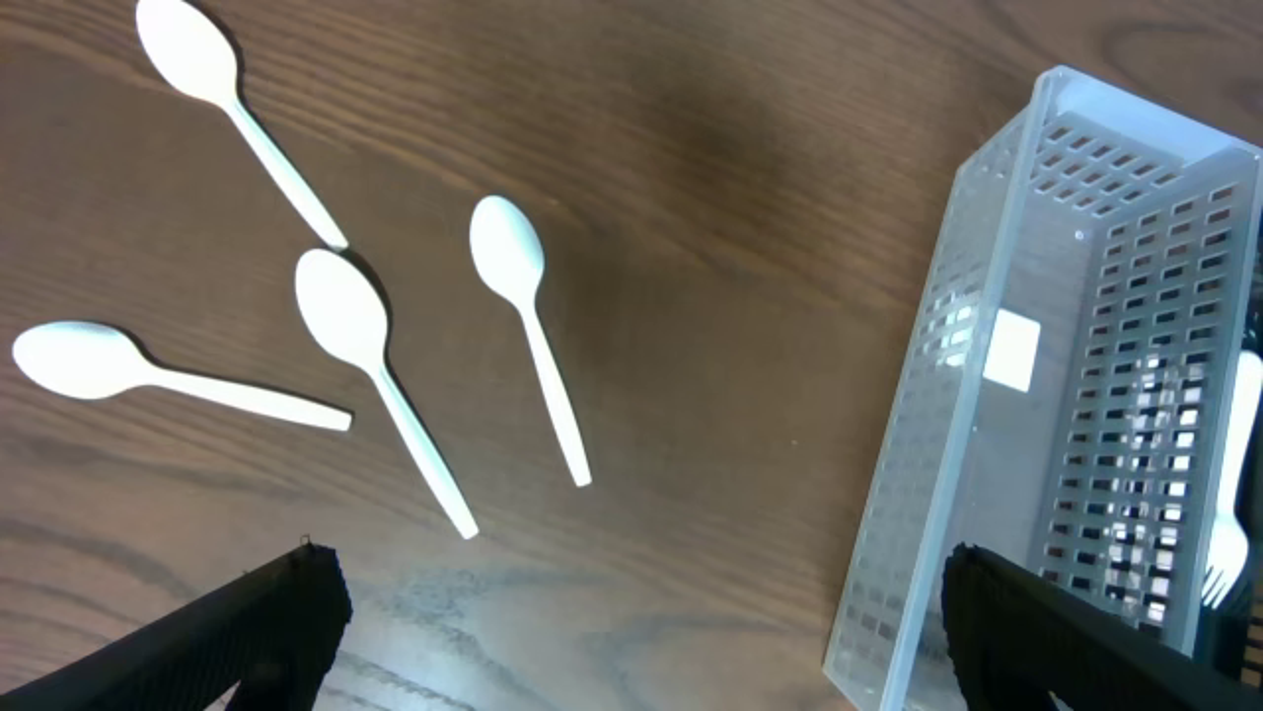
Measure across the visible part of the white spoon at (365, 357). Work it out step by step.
Actual size ≈ 14.9 cm
Edges: (312, 250), (438, 502)
Apparent size = sqrt((438 - 312)^2 + (502 - 250)^2) = 282 px
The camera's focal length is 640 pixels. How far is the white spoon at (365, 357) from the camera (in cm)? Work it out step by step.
Distance from the camera = focal length * actual size / apparent size = 640 * 14.9 / 282 = 33.8 cm
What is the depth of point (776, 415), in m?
0.364
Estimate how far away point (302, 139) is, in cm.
35.3
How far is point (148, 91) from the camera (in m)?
0.346
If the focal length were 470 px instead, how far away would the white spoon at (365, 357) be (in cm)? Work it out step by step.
Distance from the camera = focal length * actual size / apparent size = 470 * 14.9 / 282 = 24.8 cm
